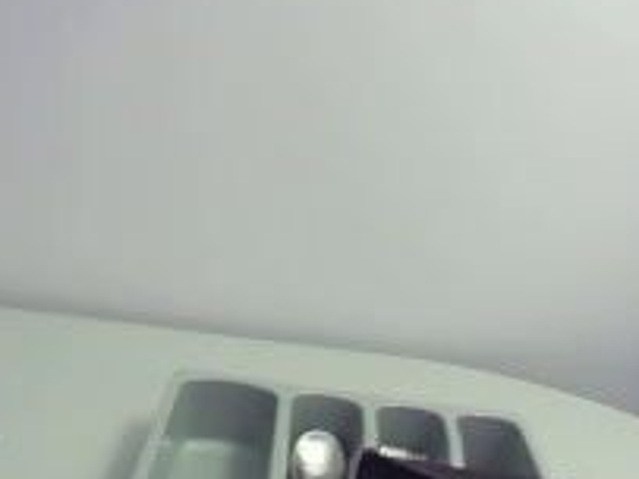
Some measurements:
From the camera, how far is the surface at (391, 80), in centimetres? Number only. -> 72.0
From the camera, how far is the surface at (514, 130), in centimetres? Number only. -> 74.5
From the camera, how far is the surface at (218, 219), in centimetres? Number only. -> 74.6
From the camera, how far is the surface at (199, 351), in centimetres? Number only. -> 71.6
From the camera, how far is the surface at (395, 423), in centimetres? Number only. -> 54.1
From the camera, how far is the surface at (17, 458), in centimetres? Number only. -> 47.7
